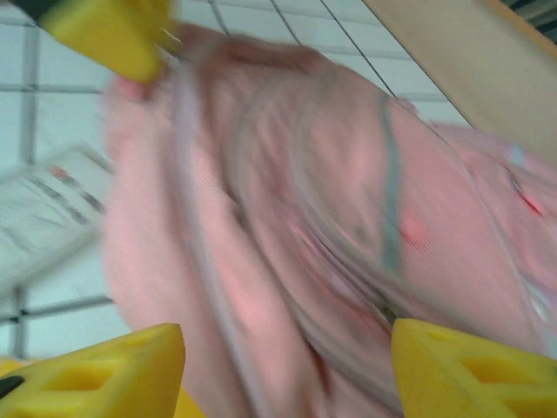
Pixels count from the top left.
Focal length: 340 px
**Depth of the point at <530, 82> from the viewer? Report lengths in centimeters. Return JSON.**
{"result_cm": 42.4}

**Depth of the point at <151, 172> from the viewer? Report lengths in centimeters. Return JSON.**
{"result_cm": 15.3}

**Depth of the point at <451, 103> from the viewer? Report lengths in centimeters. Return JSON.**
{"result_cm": 49.2}

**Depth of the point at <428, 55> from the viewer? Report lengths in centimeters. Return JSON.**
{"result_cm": 54.4}

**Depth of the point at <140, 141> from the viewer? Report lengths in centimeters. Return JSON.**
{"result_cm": 15.9}

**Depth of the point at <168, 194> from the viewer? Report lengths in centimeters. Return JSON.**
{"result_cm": 15.3}

